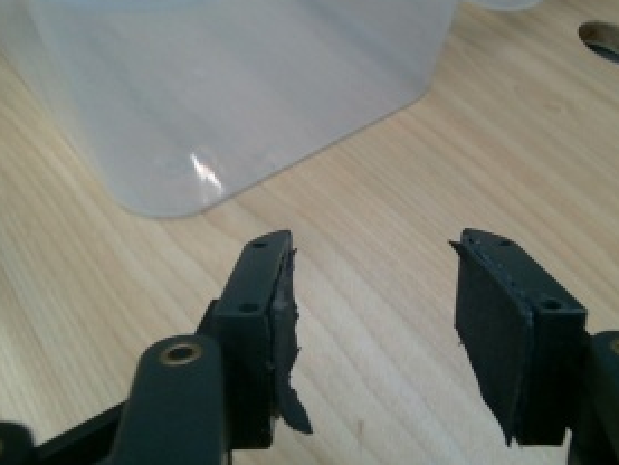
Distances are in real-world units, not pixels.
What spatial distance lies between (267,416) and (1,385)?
118mm

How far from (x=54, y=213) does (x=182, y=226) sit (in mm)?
48

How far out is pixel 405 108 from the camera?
9.65 inches

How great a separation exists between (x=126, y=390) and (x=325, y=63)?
0.445 feet

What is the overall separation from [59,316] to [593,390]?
0.160 m

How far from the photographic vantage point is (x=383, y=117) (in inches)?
9.32

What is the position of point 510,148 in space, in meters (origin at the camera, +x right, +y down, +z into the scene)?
(0.099, -0.041, 0.235)

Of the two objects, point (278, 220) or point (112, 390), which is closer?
point (112, 390)

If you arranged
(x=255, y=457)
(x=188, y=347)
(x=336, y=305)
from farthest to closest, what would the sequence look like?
1. (x=336, y=305)
2. (x=255, y=457)
3. (x=188, y=347)

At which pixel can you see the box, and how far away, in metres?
(233,90), 0.170 metres

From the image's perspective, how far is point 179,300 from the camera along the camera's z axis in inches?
6.86

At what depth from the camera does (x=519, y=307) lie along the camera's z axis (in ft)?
0.237

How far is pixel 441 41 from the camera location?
231mm

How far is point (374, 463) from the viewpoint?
14.8cm

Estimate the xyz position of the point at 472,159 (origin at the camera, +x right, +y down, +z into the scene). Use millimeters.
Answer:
(78, -35, 228)

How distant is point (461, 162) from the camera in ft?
0.741

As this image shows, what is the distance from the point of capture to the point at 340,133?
0.224 metres

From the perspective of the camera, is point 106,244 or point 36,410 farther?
point 106,244
